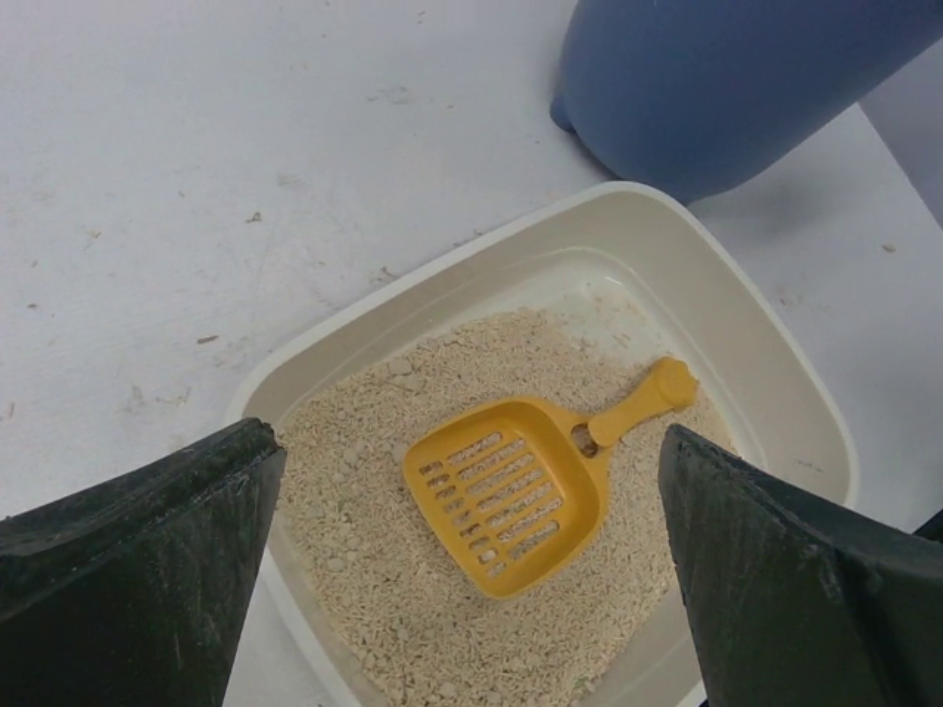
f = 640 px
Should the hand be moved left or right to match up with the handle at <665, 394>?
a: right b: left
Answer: a: right
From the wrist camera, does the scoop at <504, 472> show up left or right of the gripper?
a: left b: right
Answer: b: right
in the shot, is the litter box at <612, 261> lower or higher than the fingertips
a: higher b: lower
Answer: a: higher
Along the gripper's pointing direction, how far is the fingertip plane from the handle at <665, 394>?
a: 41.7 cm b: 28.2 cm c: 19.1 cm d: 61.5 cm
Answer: c: 19.1 cm
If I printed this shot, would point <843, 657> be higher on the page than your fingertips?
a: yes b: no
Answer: b: no
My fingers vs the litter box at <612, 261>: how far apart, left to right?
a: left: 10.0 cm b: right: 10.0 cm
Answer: b: right: 10.0 cm
